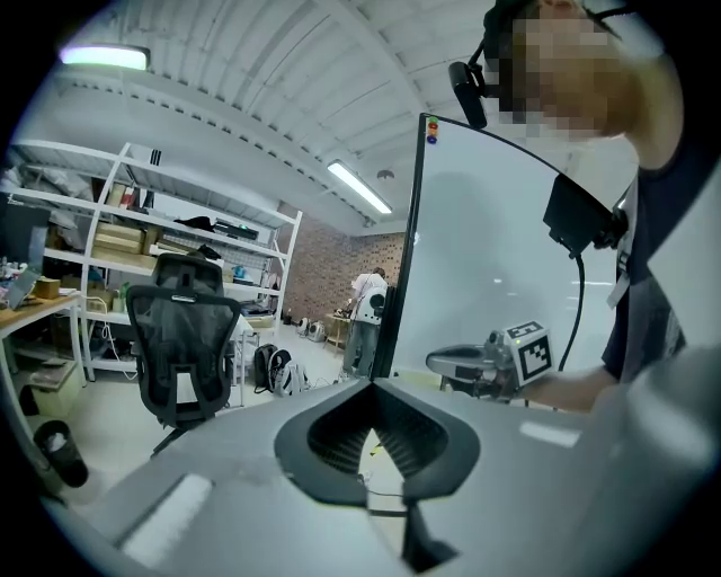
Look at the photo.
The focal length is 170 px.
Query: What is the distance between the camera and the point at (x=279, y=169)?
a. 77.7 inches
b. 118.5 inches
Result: a. 77.7 inches
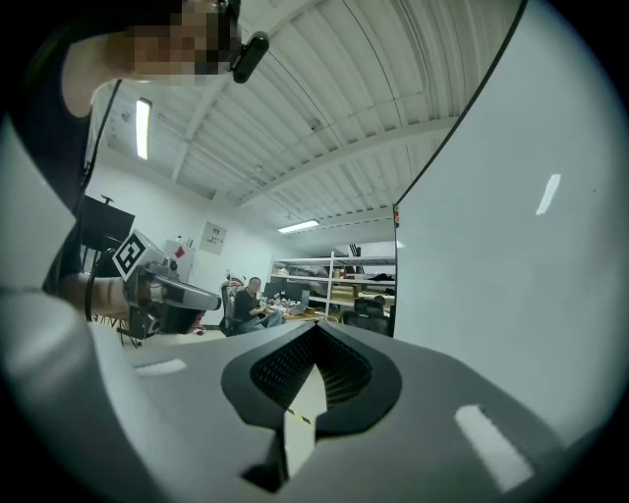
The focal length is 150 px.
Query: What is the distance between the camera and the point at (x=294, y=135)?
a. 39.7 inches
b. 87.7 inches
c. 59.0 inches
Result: c. 59.0 inches
